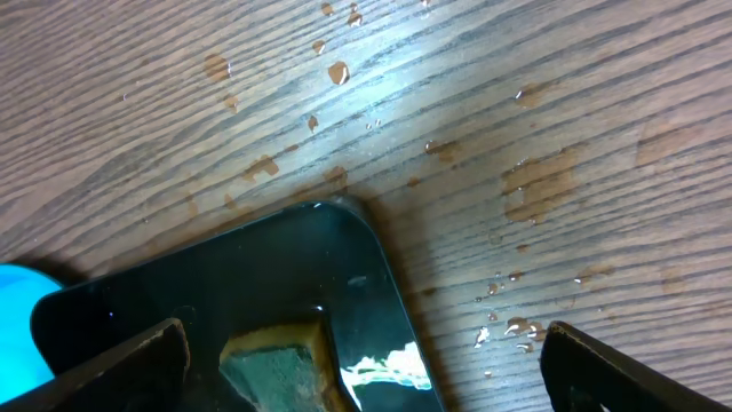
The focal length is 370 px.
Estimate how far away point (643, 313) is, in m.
0.184
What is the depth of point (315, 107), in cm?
18.1
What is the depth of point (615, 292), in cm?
18.3
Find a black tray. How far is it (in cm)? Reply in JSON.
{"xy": [299, 262], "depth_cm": 20.1}
